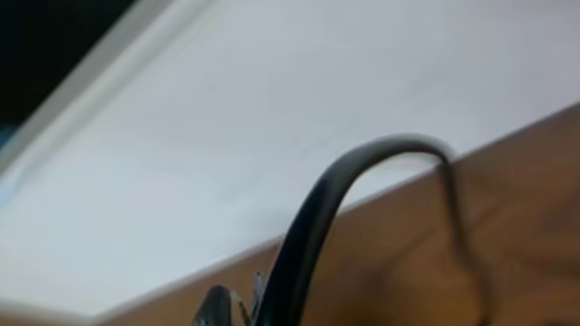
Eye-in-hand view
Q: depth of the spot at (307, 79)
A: 48 centimeters
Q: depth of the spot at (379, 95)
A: 51 centimeters
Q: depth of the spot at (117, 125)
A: 53 centimeters
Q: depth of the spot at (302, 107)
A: 52 centimeters
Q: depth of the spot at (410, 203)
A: 64 centimeters
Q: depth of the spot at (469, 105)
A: 53 centimeters
